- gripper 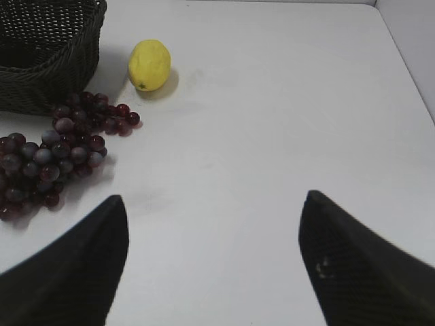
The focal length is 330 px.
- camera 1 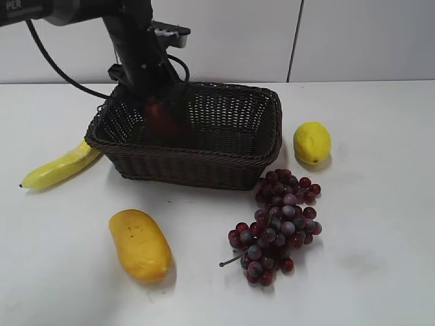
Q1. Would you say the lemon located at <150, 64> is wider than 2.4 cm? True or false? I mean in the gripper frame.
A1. true

